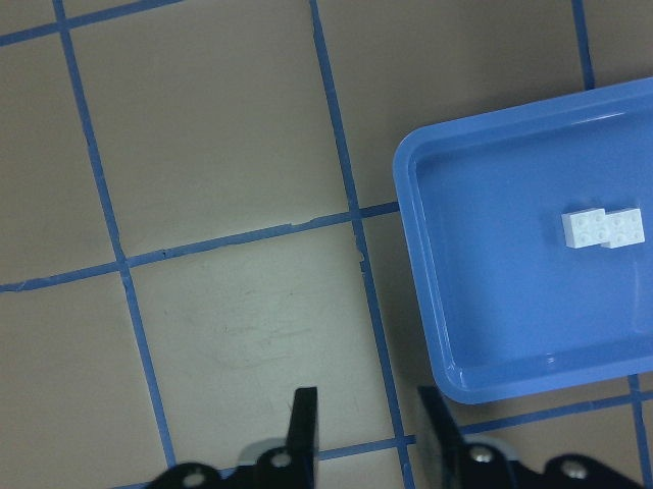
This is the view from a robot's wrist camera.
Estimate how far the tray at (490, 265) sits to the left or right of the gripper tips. 5.6 inches right
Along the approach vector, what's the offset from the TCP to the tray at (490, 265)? 12.1 inches
